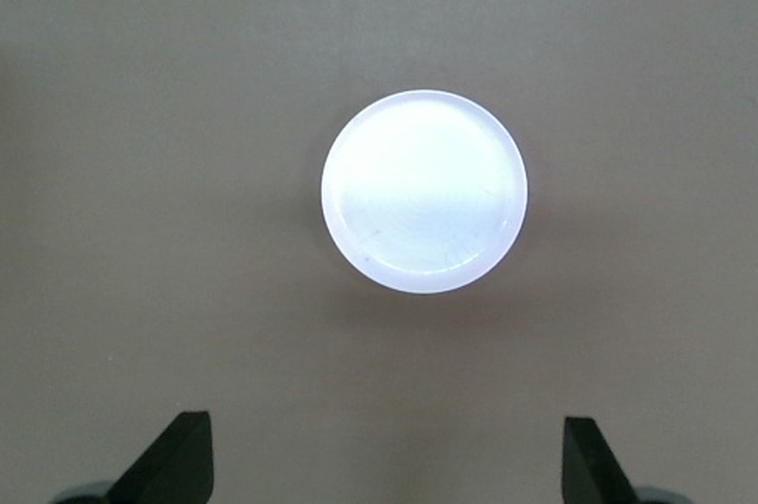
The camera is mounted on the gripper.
Operator: How far is the white plate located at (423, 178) in front of your fingers, counting only the direction they point (m)?
Robot: Something like 0.389 m.
Operator: What lateral and vertical jog brings the TCP onto the line toward the white plate (m)?
Robot: 0.006 m to the right and 0.046 m up.
